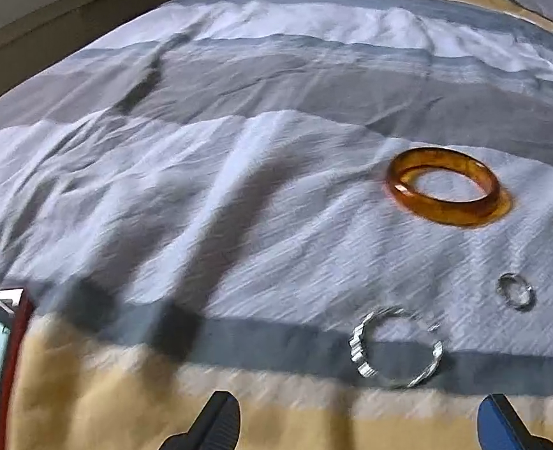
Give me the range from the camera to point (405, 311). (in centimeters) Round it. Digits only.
17
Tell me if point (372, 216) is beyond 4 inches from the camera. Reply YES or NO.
YES
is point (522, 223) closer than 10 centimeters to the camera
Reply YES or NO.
NO
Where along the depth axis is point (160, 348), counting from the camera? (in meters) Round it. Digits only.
0.16
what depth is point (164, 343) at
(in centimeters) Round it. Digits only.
16
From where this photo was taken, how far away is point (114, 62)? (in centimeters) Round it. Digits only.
50
